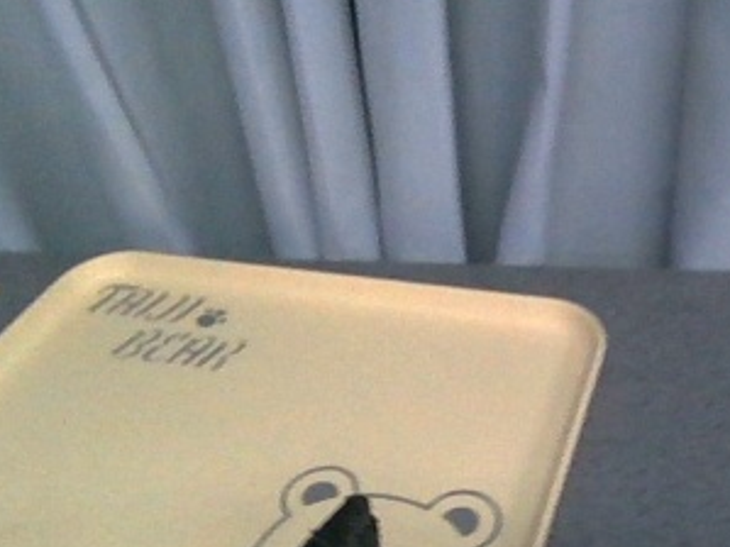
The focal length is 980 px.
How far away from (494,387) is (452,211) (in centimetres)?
11.1

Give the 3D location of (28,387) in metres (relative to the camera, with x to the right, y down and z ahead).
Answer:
(-0.169, 0.059, 0.529)

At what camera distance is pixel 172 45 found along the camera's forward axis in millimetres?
542

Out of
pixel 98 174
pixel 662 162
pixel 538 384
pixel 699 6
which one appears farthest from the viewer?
pixel 98 174

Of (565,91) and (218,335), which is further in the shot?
(218,335)

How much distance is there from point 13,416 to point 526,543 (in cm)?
27.1

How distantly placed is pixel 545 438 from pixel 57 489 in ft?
0.720

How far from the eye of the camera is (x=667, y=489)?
0.392 meters

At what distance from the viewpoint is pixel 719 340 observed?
463mm

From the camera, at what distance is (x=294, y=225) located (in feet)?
1.852

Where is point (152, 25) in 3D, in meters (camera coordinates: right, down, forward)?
(-0.109, -0.130, 0.540)

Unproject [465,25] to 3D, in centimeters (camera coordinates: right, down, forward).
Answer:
(4.9, -12.0, 47.4)

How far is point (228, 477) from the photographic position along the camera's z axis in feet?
1.460

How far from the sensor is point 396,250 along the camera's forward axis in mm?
559

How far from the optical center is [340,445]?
449mm

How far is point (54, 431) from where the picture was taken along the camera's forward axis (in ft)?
1.623

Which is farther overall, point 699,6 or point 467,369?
point 467,369

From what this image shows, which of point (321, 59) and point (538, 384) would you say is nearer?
point (538, 384)

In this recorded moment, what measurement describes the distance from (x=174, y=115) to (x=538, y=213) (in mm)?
212

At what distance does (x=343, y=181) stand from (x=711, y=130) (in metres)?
0.197

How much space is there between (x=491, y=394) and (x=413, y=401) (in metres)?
0.037

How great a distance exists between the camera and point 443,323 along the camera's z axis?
1.685 ft

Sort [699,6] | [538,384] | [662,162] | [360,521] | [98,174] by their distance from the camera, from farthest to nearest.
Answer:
[98,174], [662,162], [538,384], [699,6], [360,521]
